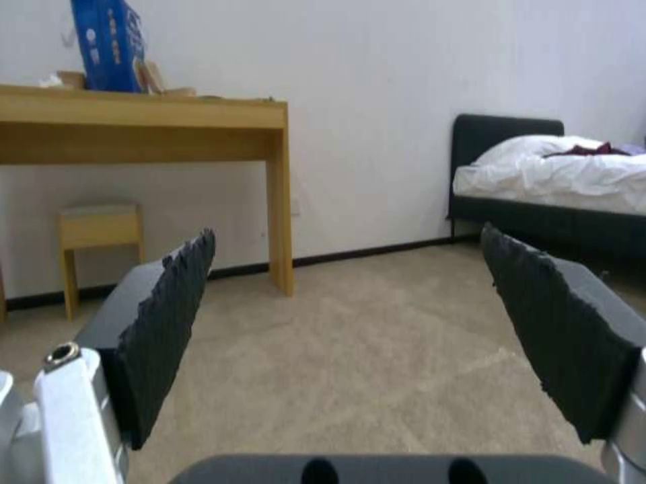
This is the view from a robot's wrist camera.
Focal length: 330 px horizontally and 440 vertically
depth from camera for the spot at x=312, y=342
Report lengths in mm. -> ~1338 millimetres
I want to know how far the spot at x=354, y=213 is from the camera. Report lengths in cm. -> ~242.5 centimetres
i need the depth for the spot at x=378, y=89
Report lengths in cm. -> ~241.4 centimetres
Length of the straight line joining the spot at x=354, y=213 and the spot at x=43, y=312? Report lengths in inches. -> ~73.3 inches
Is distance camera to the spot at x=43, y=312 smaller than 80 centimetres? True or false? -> false
